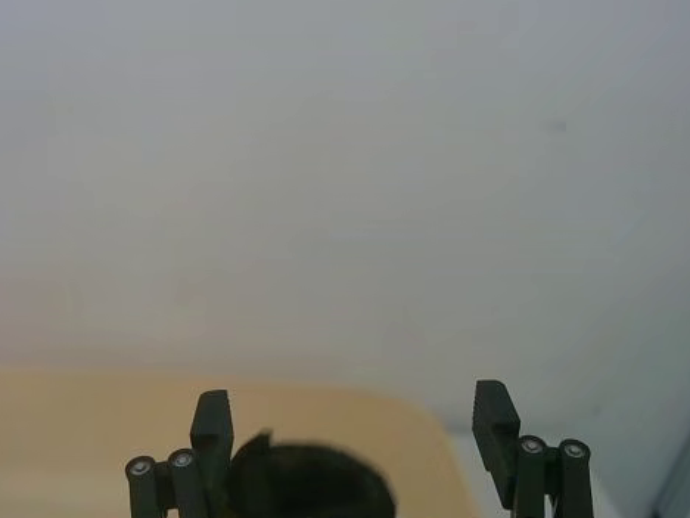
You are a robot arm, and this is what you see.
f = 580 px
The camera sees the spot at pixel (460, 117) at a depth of 33.9cm.
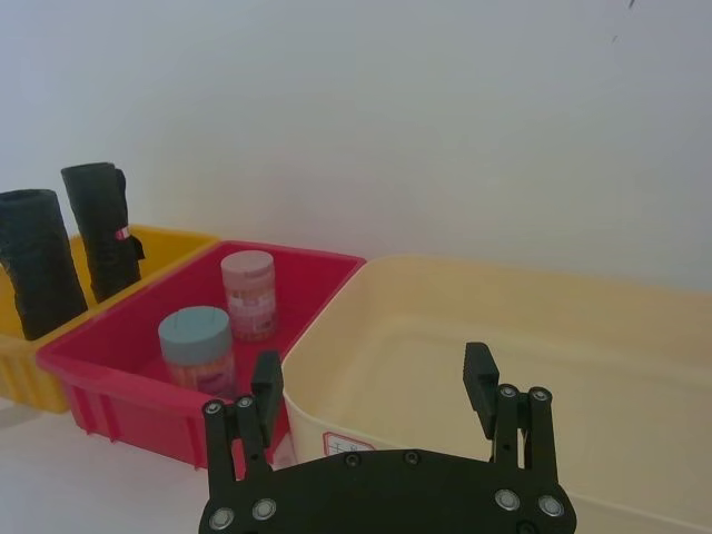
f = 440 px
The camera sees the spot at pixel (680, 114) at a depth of 37.4cm.
